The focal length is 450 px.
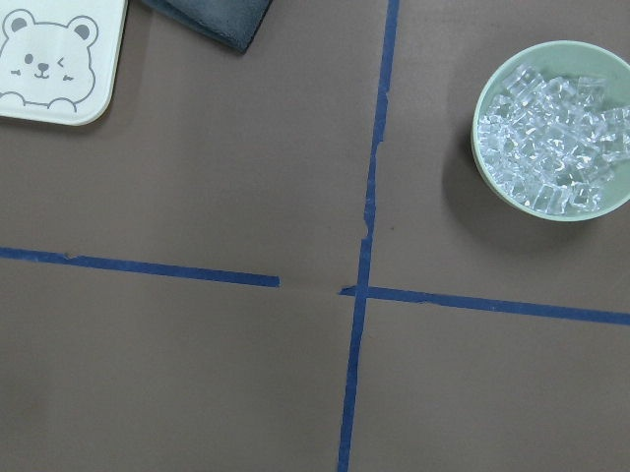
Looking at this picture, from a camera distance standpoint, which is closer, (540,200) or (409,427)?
(540,200)

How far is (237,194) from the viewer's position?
40.5cm

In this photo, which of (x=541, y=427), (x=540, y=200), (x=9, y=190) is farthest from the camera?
(x=9, y=190)

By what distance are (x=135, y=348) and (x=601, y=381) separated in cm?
40.1

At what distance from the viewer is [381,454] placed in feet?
1.272

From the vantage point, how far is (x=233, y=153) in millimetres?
406

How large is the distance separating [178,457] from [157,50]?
1.195 ft

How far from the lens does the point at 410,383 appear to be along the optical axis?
0.389 metres

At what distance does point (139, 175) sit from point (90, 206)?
0.053 meters

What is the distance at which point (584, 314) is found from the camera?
15.12 inches

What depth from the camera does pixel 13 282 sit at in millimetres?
412

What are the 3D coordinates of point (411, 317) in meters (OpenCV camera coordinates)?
(0.082, 0.071, 0.392)

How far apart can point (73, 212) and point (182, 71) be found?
0.162m

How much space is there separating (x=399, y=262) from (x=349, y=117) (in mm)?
134

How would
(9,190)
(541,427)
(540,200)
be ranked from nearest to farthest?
(540,200) < (541,427) < (9,190)

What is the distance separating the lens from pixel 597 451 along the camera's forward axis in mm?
378

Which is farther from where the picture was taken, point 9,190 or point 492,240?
point 9,190

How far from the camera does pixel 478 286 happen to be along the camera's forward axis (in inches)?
15.34

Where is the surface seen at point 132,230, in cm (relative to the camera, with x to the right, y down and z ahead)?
(-16.5, -0.4, 40.8)

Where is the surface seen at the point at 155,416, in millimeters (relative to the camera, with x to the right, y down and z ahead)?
(-142, 160, 399)

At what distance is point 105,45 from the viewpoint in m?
0.414

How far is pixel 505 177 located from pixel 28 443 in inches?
18.50
